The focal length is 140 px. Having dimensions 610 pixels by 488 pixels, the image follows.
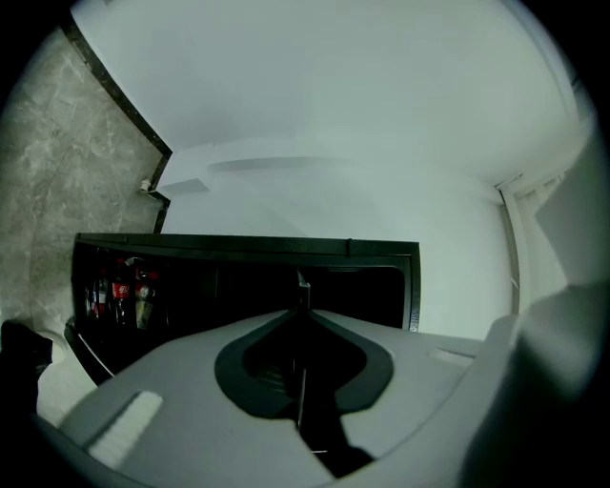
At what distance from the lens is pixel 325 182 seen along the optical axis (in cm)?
64.2

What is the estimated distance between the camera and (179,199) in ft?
2.07

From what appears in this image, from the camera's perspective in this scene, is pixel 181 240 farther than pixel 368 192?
No

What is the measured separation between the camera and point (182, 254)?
0.17 metres

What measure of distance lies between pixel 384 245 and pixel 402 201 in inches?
24.93

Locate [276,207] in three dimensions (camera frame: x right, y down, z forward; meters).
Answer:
(-0.120, -0.157, 0.621)

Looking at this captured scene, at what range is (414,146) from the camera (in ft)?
1.92

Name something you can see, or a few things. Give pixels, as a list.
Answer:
- bottles (119, 295)

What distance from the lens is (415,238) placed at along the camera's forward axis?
0.60 metres

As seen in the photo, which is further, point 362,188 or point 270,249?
point 362,188

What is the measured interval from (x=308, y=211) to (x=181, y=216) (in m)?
0.66

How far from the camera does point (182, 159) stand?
60.9cm

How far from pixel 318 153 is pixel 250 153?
337 mm

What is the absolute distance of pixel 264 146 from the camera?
627 mm

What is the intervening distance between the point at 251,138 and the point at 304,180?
37.4 cm

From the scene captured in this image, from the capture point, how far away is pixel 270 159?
628 mm

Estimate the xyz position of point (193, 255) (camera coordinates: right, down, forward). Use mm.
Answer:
(-148, 18, 166)
